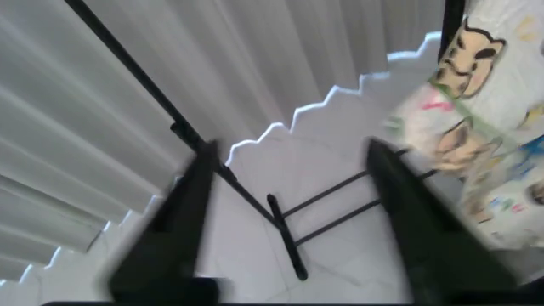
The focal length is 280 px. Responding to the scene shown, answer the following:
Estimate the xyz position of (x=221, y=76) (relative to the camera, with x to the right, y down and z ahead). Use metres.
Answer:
(-0.212, -0.342, 1.224)

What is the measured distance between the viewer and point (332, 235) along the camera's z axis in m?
1.090

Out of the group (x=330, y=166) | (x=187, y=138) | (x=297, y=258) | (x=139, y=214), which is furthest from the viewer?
(x=139, y=214)

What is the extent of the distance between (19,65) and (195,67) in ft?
1.926

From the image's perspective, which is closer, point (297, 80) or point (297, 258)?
point (297, 258)

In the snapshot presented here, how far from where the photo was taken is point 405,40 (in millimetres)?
1403

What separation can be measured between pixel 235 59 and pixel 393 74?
32.46 inches

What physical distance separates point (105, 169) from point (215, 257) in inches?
26.51

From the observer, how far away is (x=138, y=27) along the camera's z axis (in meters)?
0.978

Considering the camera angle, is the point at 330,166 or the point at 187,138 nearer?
the point at 187,138

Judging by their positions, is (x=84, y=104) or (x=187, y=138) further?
(x=84, y=104)

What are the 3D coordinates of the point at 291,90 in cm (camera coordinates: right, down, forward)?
(11.1, -32.4, 140.7)

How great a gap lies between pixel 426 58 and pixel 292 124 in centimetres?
76.3

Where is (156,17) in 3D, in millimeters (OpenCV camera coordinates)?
(-400, -487, 975)

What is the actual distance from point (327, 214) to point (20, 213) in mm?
1452

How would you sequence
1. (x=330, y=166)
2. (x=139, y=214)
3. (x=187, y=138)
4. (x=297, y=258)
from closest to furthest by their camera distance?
(x=187, y=138)
(x=297, y=258)
(x=330, y=166)
(x=139, y=214)

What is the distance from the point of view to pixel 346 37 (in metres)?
1.258

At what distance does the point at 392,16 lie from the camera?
1271 mm

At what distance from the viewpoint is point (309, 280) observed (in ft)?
3.381

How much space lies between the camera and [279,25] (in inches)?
45.11

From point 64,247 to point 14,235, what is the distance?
225mm

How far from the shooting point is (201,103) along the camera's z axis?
128.4 centimetres

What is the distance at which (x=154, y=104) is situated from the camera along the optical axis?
119.3 cm
